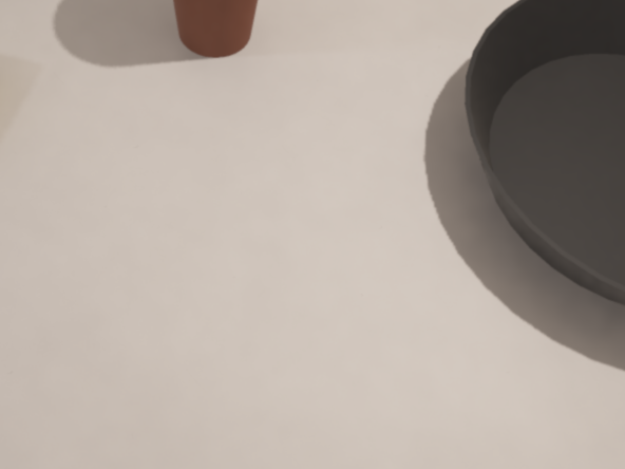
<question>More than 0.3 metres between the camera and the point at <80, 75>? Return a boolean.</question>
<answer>True</answer>
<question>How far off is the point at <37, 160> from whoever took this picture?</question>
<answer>About 0.441 metres.</answer>
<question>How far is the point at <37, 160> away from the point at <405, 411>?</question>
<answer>About 0.249 metres.</answer>
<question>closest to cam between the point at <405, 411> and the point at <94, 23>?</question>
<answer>The point at <405, 411>.</answer>
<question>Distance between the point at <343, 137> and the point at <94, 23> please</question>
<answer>About 0.181 metres.</answer>
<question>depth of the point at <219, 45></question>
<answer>About 0.487 metres.</answer>
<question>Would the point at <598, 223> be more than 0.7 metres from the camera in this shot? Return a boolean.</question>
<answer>False</answer>
